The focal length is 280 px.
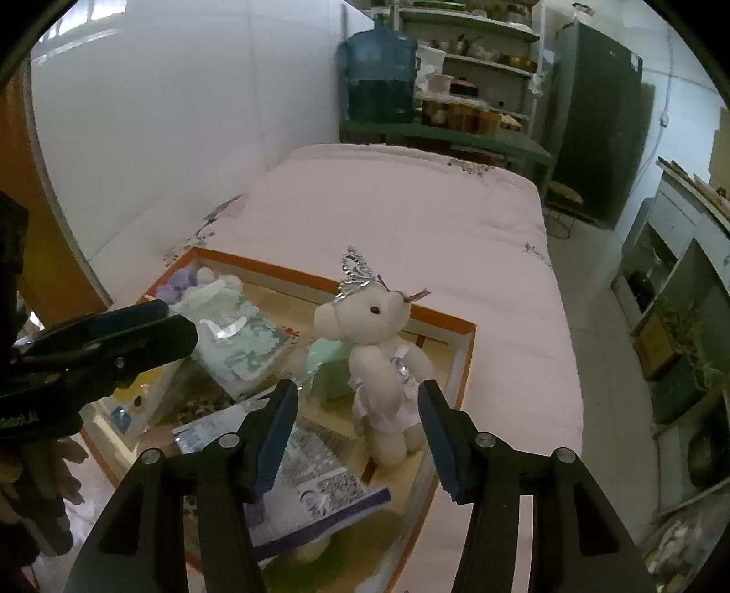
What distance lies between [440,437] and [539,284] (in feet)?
0.899

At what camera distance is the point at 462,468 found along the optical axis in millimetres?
67

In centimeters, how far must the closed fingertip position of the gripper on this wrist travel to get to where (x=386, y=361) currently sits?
1.9

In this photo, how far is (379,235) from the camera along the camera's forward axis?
329mm

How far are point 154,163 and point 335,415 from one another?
16.14 inches

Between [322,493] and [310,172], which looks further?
[310,172]

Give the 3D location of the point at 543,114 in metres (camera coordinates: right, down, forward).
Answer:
(1.322, -1.426, 1.326)

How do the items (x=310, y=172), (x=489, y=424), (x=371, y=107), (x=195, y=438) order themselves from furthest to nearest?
(x=371, y=107) → (x=310, y=172) → (x=489, y=424) → (x=195, y=438)

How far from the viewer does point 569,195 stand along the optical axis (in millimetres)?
1206

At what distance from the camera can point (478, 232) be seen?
1.106 feet

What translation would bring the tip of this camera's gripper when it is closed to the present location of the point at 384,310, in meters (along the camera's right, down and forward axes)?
(0.012, -0.037, 0.017)

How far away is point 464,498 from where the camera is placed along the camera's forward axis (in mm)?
61

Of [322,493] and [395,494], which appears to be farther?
[395,494]

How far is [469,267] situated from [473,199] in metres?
0.177

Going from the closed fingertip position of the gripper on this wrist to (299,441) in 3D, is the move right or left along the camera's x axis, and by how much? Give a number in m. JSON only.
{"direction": "left", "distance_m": 0.027}

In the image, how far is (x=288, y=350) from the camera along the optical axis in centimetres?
18.1

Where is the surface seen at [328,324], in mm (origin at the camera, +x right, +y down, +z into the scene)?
(-16, 6, 143)

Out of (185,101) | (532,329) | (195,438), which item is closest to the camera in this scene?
(195,438)

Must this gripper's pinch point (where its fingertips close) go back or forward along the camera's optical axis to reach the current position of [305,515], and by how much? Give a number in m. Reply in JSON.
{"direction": "back", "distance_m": 0.048}

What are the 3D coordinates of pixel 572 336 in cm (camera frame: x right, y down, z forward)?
(83.2, 9.7, 87.2)

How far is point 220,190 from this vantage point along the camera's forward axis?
1.443 ft

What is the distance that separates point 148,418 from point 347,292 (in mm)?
158

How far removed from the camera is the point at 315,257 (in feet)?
0.993

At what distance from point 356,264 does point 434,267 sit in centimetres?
15.8

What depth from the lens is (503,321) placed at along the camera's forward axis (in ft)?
0.790

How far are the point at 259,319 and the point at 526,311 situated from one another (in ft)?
0.805

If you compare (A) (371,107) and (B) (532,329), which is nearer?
(B) (532,329)
